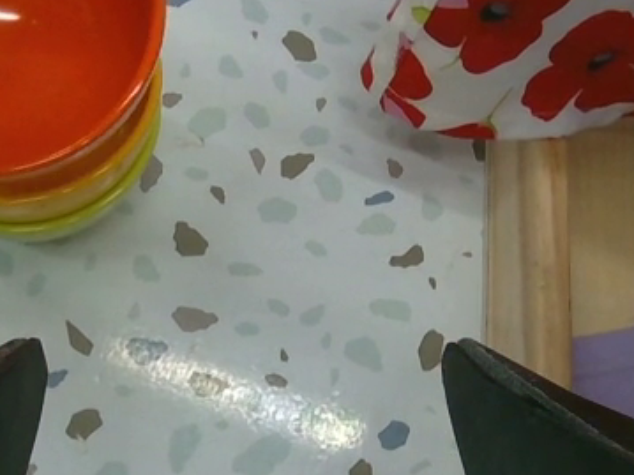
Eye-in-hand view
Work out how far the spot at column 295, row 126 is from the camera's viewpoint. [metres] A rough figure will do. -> 0.37 m
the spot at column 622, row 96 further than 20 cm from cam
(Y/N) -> Y
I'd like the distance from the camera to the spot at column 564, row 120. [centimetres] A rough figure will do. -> 33 cm
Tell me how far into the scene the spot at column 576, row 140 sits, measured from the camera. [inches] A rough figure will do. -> 16 in
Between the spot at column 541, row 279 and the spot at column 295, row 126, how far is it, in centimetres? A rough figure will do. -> 14 cm
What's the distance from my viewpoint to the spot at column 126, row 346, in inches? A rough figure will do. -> 12 in
